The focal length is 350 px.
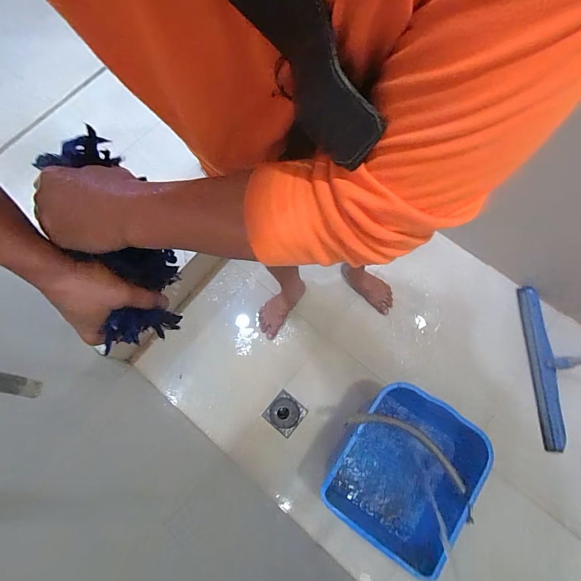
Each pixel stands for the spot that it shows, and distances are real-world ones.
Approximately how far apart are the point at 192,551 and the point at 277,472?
30.1 cm

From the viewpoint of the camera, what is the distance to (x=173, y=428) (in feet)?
3.588

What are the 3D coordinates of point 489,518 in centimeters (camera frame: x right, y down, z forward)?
(60.6, 69.4, 106.1)

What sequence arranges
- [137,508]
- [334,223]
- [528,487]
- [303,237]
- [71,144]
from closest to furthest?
[334,223]
[303,237]
[71,144]
[137,508]
[528,487]

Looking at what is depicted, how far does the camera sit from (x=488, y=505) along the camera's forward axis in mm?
1075

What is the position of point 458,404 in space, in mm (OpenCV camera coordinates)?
(563, 381, 1167)

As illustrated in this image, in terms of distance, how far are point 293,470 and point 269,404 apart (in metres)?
0.214

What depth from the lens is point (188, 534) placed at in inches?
37.16

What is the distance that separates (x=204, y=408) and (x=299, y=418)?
1.042 feet

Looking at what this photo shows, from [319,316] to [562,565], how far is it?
0.984 meters

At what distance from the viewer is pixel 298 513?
3.384 feet

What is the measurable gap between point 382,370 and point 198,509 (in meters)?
0.710

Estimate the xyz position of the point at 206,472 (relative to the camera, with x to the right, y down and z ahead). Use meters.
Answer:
(-0.254, 0.548, 1.051)

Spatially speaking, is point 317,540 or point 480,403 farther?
point 480,403

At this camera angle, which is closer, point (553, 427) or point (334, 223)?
point (334, 223)

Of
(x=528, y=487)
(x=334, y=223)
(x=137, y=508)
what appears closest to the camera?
(x=334, y=223)

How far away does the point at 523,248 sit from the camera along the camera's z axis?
1157mm

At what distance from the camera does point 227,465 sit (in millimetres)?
1071

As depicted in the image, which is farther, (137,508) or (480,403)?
(480,403)

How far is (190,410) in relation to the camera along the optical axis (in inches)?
45.25

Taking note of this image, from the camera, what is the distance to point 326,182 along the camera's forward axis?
24.7 centimetres

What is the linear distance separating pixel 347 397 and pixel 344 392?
1.9 centimetres

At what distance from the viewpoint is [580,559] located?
0.972 meters
